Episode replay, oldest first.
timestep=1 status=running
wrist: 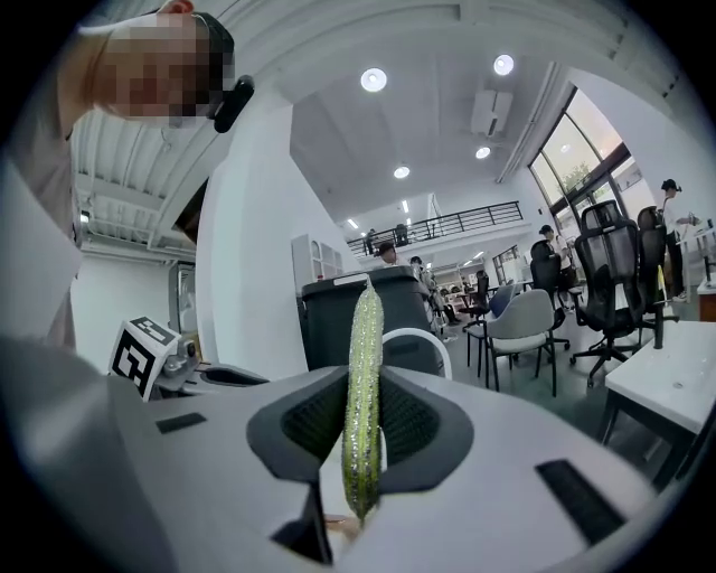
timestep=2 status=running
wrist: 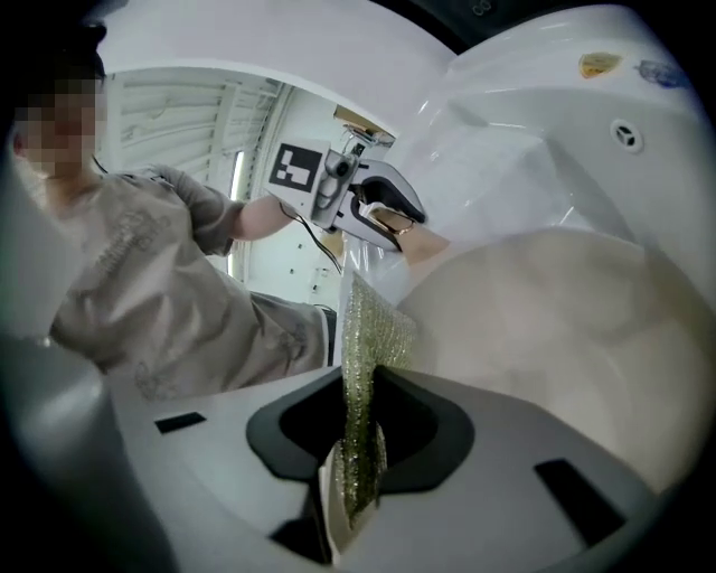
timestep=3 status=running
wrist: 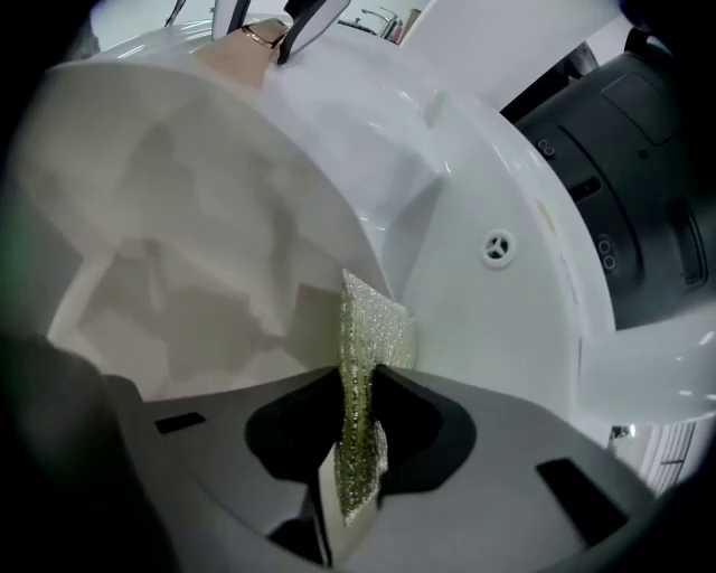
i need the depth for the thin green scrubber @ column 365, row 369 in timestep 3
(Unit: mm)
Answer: The thin green scrubber @ column 365, row 369 in timestep 3 sits about 95 mm away.
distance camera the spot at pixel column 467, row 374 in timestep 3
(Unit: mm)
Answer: I'd estimate 92 mm.
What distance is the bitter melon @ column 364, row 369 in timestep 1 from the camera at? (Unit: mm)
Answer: 92 mm or so.
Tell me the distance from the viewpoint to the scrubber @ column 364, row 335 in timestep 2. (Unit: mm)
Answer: Maybe 99 mm.
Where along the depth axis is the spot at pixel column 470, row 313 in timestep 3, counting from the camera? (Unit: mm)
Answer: 103 mm or so.
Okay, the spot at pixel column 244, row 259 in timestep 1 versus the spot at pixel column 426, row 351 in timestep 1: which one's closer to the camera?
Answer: The closer one is the spot at pixel column 244, row 259 in timestep 1.
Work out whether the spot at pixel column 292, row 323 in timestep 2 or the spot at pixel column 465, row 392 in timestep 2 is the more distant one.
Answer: I think the spot at pixel column 292, row 323 in timestep 2.
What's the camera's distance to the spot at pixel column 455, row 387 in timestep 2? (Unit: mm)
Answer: I'd estimate 63 mm.
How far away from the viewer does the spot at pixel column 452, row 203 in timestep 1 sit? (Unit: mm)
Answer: Looks like 5538 mm.
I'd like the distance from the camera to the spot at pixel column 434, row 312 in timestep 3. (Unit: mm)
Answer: I'd estimate 130 mm.
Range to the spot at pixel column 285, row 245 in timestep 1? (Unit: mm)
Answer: Estimated at 638 mm.
